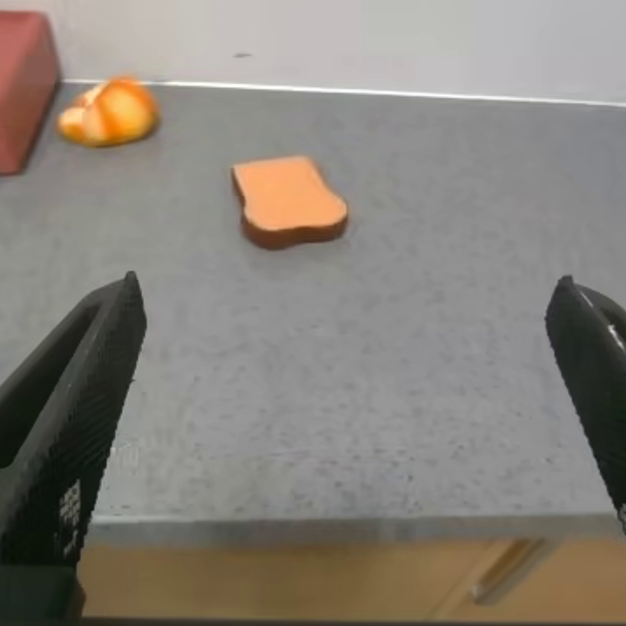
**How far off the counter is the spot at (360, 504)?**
It's 0.0 centimeters up.

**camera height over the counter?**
The camera is at 33.2 centimeters.

